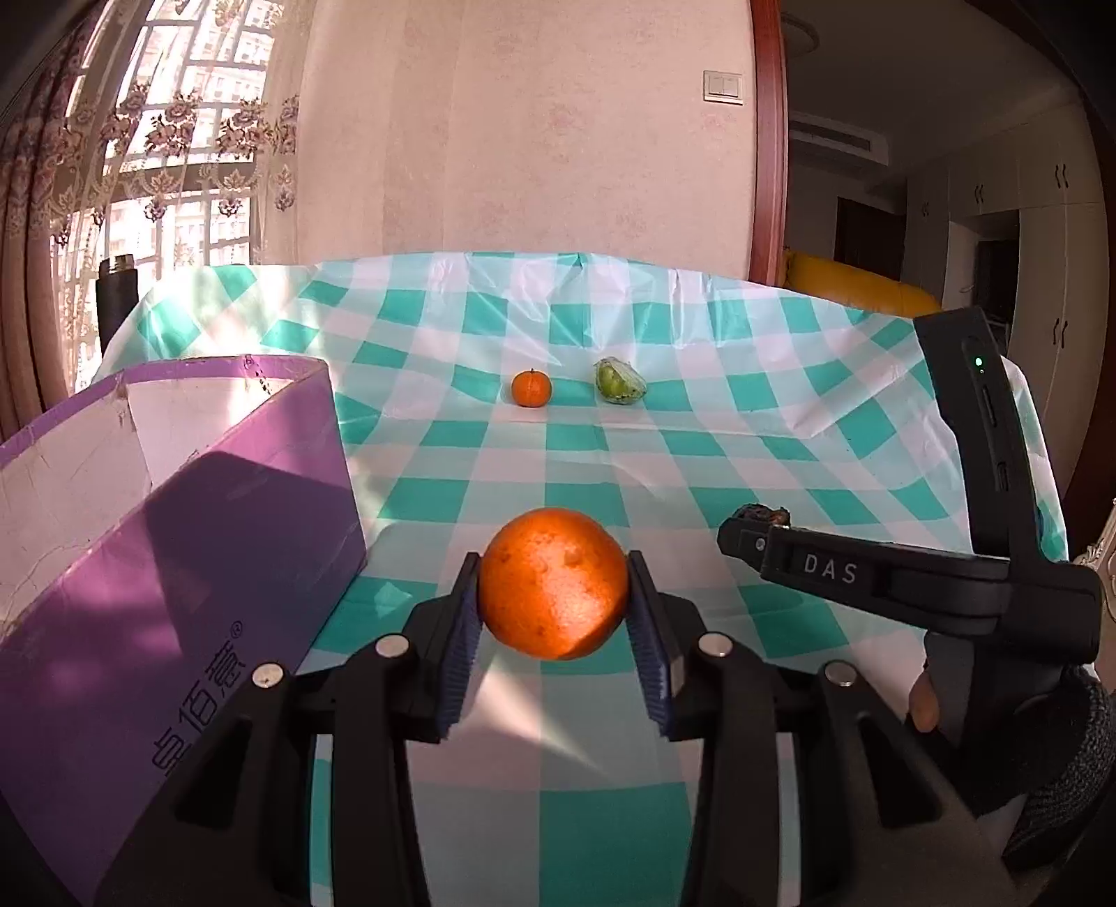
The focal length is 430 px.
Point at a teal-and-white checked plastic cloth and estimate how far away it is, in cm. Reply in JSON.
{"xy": [556, 798], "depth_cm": 12.3}
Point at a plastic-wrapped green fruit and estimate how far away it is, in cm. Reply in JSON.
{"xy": [618, 382], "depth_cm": 47.0}
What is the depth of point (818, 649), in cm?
18.2
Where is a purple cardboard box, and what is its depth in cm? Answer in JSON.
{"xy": [250, 549], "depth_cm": 12.8}
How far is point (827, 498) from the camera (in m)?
0.323
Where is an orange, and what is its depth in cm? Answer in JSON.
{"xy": [552, 590], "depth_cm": 10.0}
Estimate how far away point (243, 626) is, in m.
0.122
